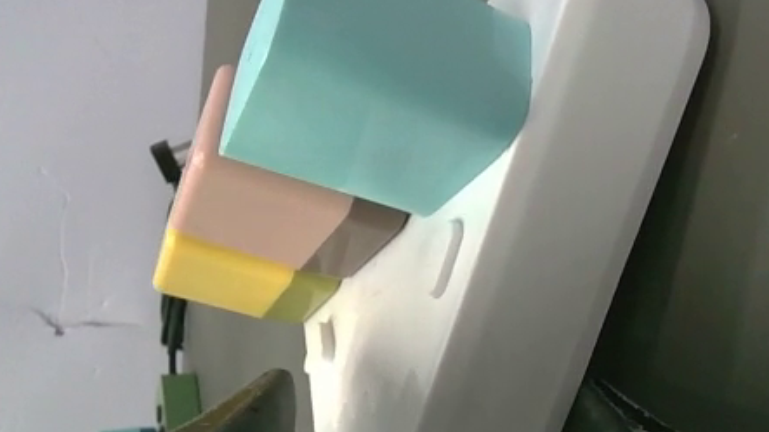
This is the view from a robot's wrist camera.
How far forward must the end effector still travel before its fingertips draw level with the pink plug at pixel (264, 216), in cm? 3.3 cm
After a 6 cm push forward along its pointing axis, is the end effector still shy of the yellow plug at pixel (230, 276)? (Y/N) N
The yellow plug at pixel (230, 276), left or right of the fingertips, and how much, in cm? 5.3 cm to the left
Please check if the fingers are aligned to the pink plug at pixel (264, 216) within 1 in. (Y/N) N
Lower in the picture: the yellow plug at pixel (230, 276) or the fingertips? the fingertips
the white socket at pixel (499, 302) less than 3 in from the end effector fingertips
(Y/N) Y
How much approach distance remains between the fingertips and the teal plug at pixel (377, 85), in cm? 1.0 cm
